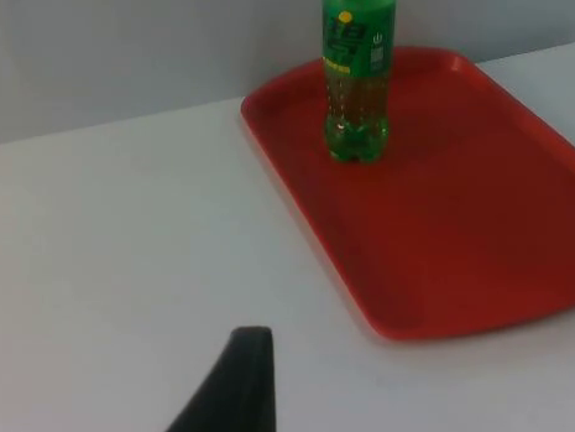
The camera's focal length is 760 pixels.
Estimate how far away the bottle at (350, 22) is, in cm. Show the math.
Real span ≈ 5.6 cm
Edge pixels: (323, 22), (393, 22)
Span in the image = 393 - 323 = 70 px
Depth = focal length * real span / span in the image = 760 * 5.6 / 70 = 60.8 cm
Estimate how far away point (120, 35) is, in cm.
69.2
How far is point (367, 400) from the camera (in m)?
0.486
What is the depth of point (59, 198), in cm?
66.1
